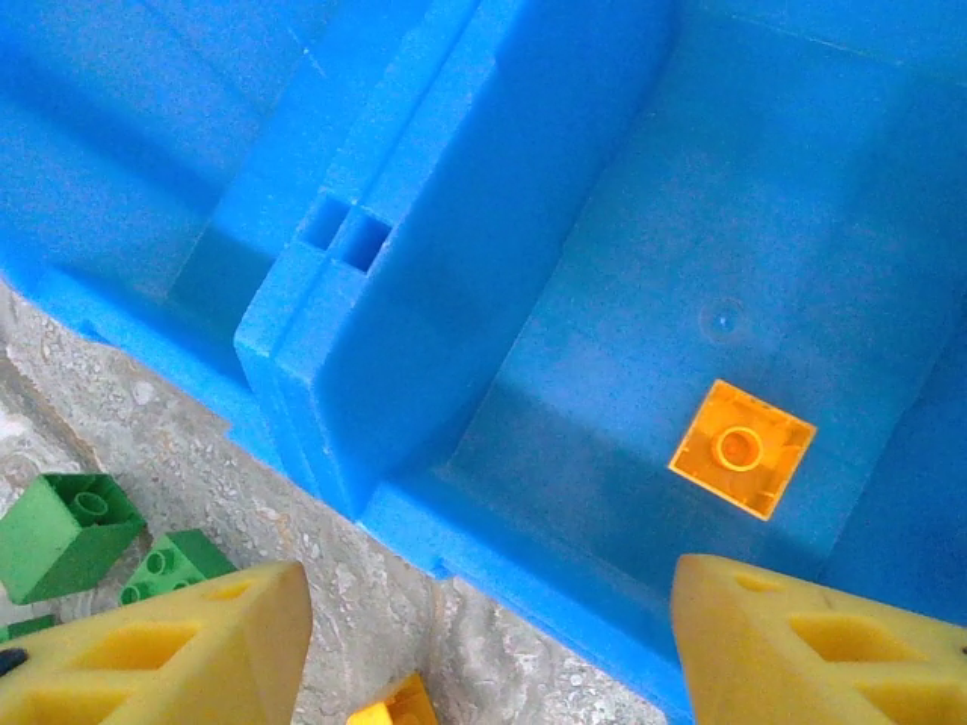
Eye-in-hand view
- If you counted objects on each side of the photo's vertical midline, which side's count, right or left, would leave out the small square orange brick at [741, 449]?
= left
- If you stood behind the camera looking the way it points, which hand would be on the side of the small square orange brick at [741, 449]: right or left?
= right
